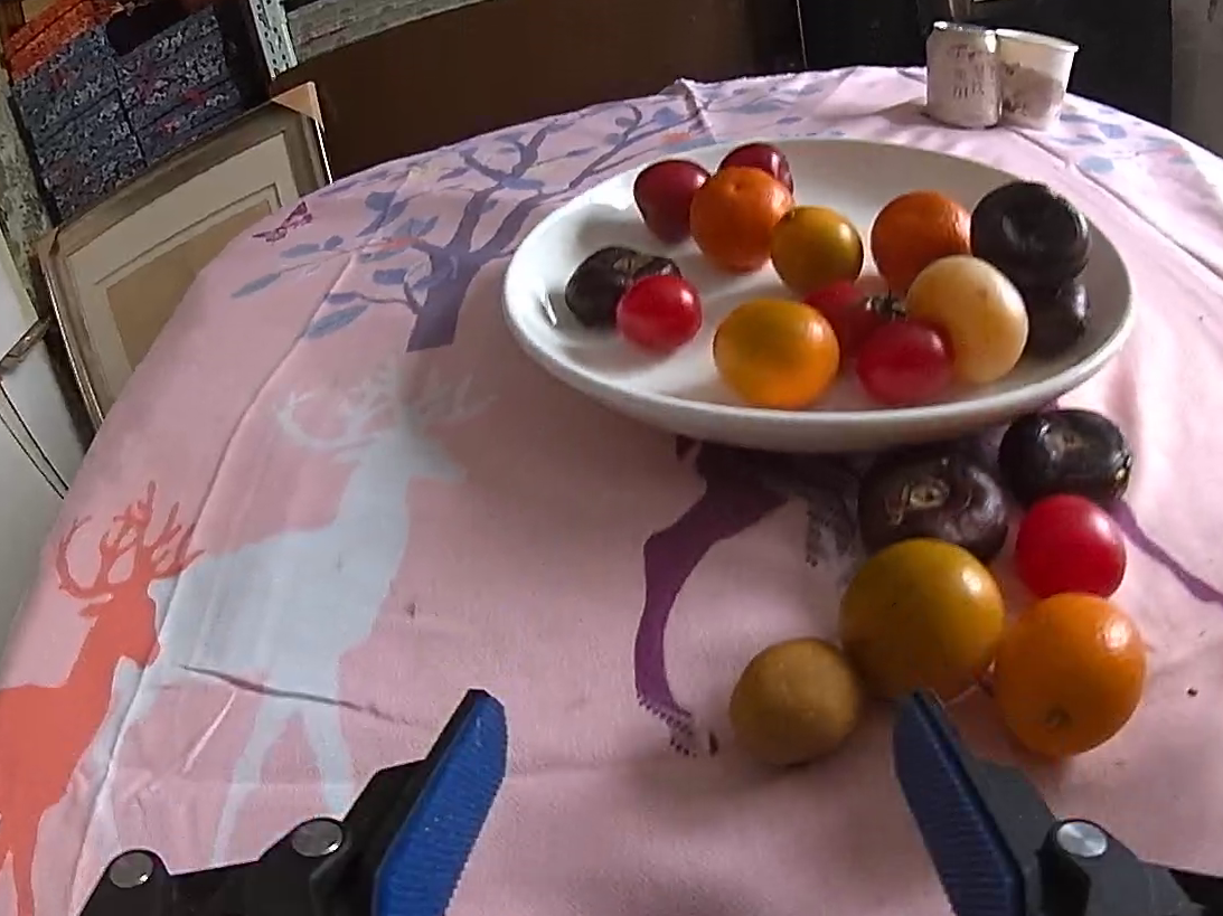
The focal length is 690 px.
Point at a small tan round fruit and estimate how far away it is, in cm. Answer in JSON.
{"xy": [798, 699], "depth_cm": 13.7}
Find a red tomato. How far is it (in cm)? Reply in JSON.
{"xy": [1072, 547], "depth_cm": 15.6}
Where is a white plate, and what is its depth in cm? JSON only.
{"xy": [693, 411], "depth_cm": 18.5}
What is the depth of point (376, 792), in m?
0.084
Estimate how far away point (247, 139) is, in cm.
85.3
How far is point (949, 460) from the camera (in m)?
0.183
